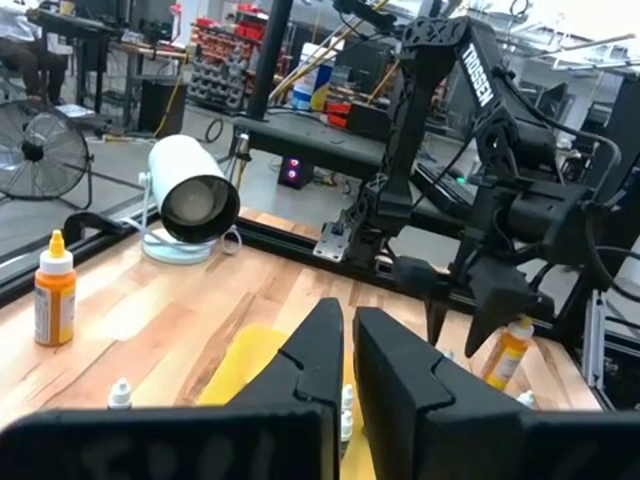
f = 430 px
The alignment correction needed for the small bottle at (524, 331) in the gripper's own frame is 21.7 centimeters right and 19.1 centimeters down.
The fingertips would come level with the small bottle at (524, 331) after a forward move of 30.8 centimeters.
